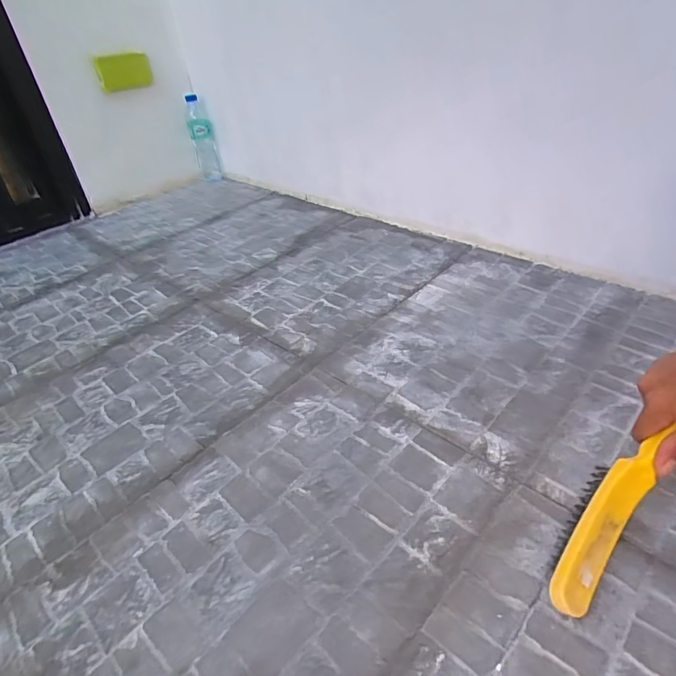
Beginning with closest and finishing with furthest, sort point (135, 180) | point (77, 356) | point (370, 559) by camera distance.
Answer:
point (370, 559) < point (77, 356) < point (135, 180)

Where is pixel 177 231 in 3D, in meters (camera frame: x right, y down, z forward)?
(-0.380, -0.252, 1.069)

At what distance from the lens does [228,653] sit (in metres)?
0.36

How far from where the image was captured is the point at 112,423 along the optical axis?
1.922 ft

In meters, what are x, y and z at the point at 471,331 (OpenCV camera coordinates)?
(0.198, -0.009, 0.667)

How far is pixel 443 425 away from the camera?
20.87 inches

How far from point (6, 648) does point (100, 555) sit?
9.2 cm

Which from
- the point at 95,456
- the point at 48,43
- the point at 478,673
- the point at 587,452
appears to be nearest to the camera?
the point at 478,673

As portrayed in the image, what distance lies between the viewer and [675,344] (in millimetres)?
611

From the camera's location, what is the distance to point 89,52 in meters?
1.03

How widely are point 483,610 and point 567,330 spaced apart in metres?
0.42

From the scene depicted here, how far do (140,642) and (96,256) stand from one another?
0.85 metres

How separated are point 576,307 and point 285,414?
47.1 cm

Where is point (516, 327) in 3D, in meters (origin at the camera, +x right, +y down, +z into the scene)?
(0.262, -0.015, 0.661)

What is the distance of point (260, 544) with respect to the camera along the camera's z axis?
1.428 ft

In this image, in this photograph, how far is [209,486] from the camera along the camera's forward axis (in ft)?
1.62

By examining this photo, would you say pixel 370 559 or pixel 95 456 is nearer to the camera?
pixel 370 559

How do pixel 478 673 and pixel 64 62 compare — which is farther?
pixel 64 62

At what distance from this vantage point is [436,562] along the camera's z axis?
16.04 inches

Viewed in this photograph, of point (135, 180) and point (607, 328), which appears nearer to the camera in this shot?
point (607, 328)

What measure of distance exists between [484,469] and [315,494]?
18.1 centimetres

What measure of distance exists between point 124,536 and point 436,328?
18.84 inches

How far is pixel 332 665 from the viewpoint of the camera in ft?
1.16
